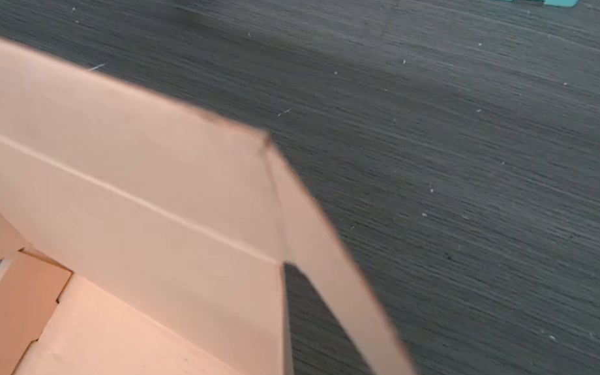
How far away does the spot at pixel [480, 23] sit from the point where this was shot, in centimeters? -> 28.6 cm
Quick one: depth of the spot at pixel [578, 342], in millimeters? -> 219 mm
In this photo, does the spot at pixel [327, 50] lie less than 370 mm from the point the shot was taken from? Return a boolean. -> true
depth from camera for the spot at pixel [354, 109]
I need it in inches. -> 10.6 in
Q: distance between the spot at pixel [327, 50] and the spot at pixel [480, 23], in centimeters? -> 10.3 cm
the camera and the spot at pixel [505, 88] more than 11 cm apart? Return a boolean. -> true
